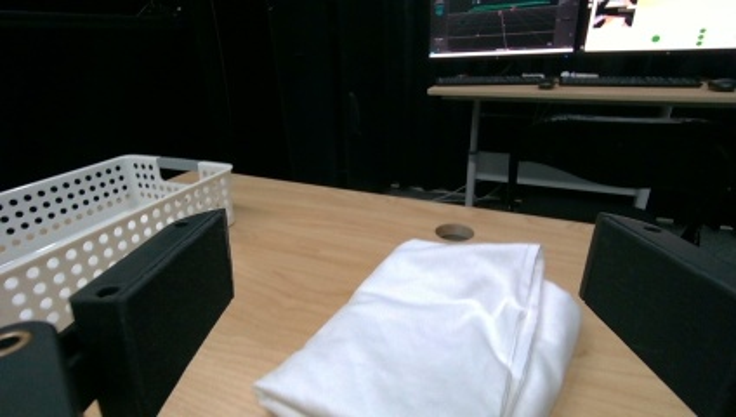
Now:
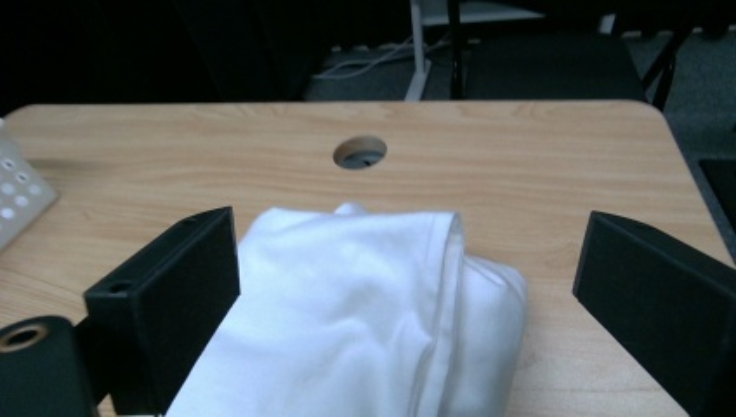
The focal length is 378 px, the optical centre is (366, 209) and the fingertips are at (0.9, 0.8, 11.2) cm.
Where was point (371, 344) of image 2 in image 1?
[482, 313]
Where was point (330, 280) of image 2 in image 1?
[458, 275]
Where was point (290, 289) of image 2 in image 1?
[430, 279]
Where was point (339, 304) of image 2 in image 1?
[462, 289]
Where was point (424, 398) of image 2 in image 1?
[521, 336]
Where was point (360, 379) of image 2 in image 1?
[477, 327]
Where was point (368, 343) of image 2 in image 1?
[481, 312]
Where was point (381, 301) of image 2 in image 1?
[490, 290]
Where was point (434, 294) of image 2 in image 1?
[527, 285]
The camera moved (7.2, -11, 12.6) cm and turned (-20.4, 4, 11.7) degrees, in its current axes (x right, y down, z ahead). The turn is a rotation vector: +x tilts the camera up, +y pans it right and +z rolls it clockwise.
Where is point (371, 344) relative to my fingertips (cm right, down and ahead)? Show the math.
In image 1: (482, 313)
Lens distortion: small
Without the rotation = (482, 313) rotated by (20.4, -4, -11.7) degrees = (456, 154)
Parallax in y = 154 - 344 = -190 px
Pixels from centre = 154 - 209 = -55 px
Depth = (focal length × move down - pixels from centre × move ahead) / parallax = (378 × (-11) - (-55) × 12.6) / (-190) = (-4158 - (-693)) / (-190) = -3465 / (-190) = 18.2 cm
Right of the camera = (x - centre x) × depth / focal length = (371 - 366) × 18.2 / 378 = 0.2 cm
Down from the camera = (y - centre y) × depth / focal length = (344 - 209) × 18.2 / 378 = 6.5 cm
From the fingertips = (right, down, depth) - fingertips = (0.2, 6.5, 18.2) - (0.9, 0.8, 11.2) = (-0.7, 5.7, 7.0) cm
If I closed now, would that point be between the fingertips? no
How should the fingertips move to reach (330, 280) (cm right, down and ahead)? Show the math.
In image 1: (458, 275)
Lens distortion: small
Without the rotation = (458, 275) rotated by (20.4, -4, -11.7) degrees = (429, 122)
Parallax in y = 122 - 280 = -158 px
Pixels from centre = 122 - 209 = -87 px
Depth = (focal length × move down - pixels from centre × move ahead) / parallax = (378 × (-11) - (-87) × 12.6) / (-158) = (-4158 - (-1096.2)) / (-158) = -3061.8 / (-158) = 19.4 cm
Right of the camera = (x - centre x) × depth / focal length = (330 - 366) × 19.4 / 378 = -1.8 cm
Down from the camera = (y - centre y) × depth / focal length = (280 - 209) × 19.4 / 378 = 3.6 cm
From the fingertips = (right, down, depth) - fingertips = (-1.8, 3.6, 19.4) - (0.9, 0.8, 11.2) = (-2.7, 2.8, 8.2) cm
If I closed now, would that point be between the fingertips? no
